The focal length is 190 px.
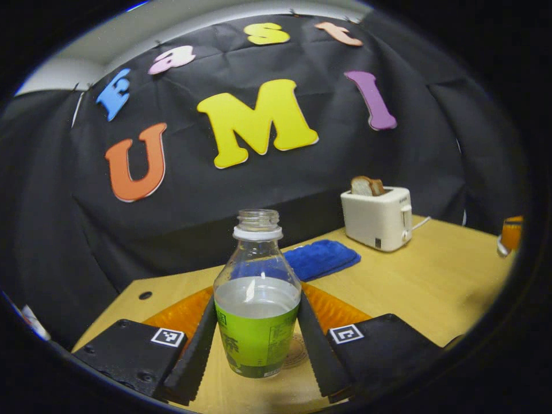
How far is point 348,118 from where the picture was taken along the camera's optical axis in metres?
0.524

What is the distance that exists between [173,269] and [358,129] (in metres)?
0.855

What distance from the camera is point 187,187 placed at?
512 millimetres

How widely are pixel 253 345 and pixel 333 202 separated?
530mm

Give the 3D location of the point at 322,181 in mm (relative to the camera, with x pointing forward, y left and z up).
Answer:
(548, -143, 87)

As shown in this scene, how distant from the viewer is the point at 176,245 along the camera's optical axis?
53.3cm

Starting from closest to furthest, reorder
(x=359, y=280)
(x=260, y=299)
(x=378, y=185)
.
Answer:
(x=260, y=299) → (x=359, y=280) → (x=378, y=185)

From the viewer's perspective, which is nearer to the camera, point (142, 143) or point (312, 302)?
point (312, 302)

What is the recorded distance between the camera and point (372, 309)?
234 millimetres

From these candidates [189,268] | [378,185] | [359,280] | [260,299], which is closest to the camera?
[260,299]

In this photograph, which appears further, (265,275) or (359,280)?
(359,280)

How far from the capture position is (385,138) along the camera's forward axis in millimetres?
544

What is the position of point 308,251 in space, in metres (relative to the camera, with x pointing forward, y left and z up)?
(0.456, -0.085, -0.129)

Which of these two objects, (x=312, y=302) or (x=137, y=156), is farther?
(x=137, y=156)

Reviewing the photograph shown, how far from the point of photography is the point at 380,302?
24.5 cm

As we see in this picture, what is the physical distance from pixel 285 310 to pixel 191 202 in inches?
19.87

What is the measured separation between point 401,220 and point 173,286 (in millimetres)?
659

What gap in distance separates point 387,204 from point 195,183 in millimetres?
521

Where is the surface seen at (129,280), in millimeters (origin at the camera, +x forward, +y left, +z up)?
(525, 598, -350)

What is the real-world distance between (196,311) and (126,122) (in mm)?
787

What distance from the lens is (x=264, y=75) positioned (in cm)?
48.3

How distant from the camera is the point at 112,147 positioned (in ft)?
1.521

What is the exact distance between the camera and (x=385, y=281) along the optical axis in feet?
0.976
